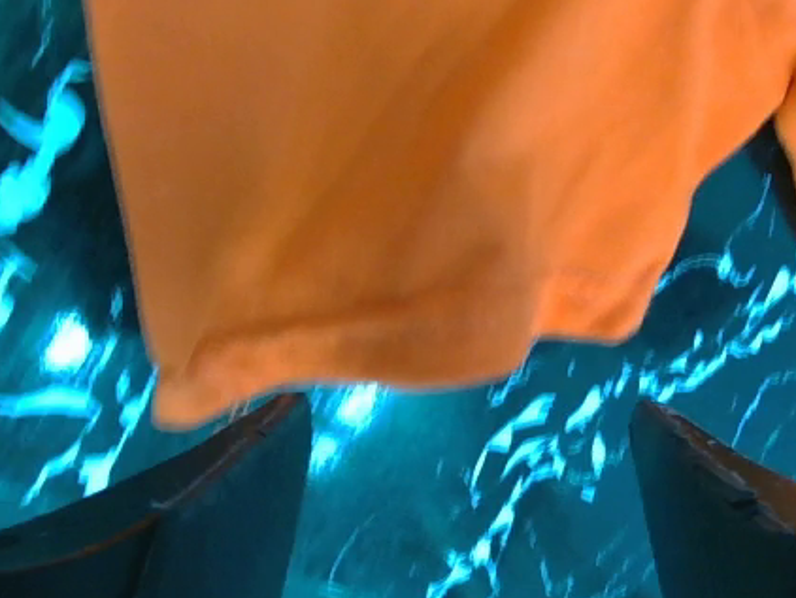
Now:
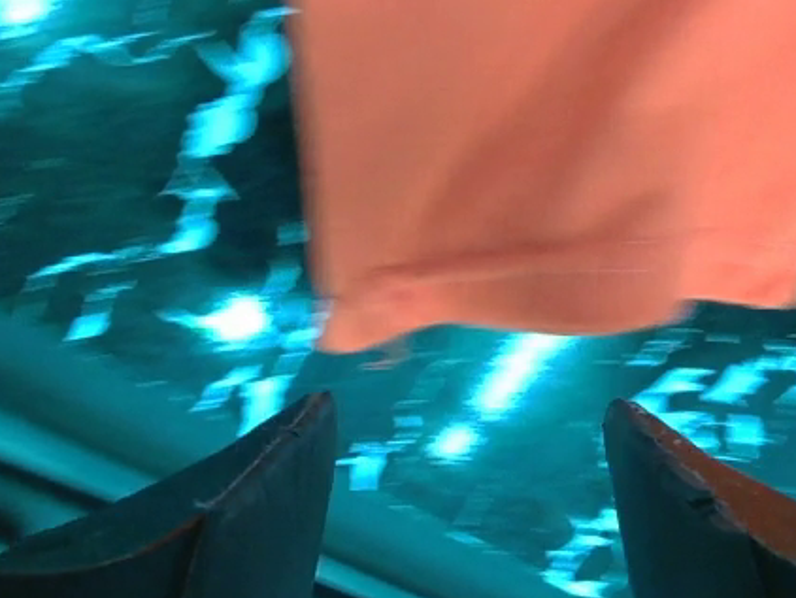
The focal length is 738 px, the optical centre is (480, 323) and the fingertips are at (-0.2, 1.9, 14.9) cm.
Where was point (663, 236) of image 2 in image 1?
[505, 282]
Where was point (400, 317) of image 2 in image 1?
[241, 383]
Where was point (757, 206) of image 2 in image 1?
[593, 243]
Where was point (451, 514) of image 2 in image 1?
[317, 566]
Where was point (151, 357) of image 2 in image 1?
out of view
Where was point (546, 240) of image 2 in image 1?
[386, 295]
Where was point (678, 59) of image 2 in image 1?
[509, 106]
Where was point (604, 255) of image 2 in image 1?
[448, 305]
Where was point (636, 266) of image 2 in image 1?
[481, 314]
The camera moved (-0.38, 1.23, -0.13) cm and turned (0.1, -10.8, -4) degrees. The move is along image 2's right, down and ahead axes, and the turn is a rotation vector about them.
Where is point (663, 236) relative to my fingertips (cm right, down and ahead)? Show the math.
In image 1: (505, 282)
Lens distortion: small
Without the rotation = (505, 282) rotated by (-0.1, 10.8, 4) degrees = (650, 289)
Shift in y = 289 - 236 = 53 px
Pixels from centre = 289 - 323 = -34 px
Depth = (focal length * move down - pixels from centre * move ahead) / shift = (738 * 1.23 - (-34) * (-0.13)) / 53 = (907.74 - 4.42) / 53 = 903.32 / 53 = 17.0 cm
Right of the camera = (x - centre x) * depth / focal length = (663 - 480) * 17.0 / 738 = 4.2 cm
Down from the camera = (y - centre y) * depth / focal length = (236 - 323) * 17.0 / 738 = -2.0 cm
Offset = (right, down, depth) - fingertips = (4.2, -2.0, 17.0) - (-0.2, 1.9, 14.9) = (4.4, -3.9, 2.1) cm
Between the fingers? no
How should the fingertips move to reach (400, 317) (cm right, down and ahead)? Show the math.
In image 1: (241, 383)
Lens distortion: small
Without the rotation = (241, 383) rotated by (-0.1, 10.8, 4) degrees = (384, 370)
Shift in y = 370 - 317 = 53 px
Pixels from centre = 370 - 323 = 47 px
Depth = (focal length * move down - pixels from centre * move ahead) / shift = (738 * 1.23 - 47 * (-0.13)) / 53 = (907.74 - (-6.11)) / 53 = 913.85 / 53 = 17.2 cm
Right of the camera = (x - centre x) * depth / focal length = (400 - 480) * 17.2 / 738 = -1.9 cm
Down from the camera = (y - centre y) * depth / focal length = (317 - 323) * 17.2 / 738 = -0.1 cm
Offset = (right, down, depth) - fingertips = (-1.9, -0.1, 17.2) - (-0.2, 1.9, 14.9) = (-1.7, -2.0, 2.3) cm
Between the fingers? no
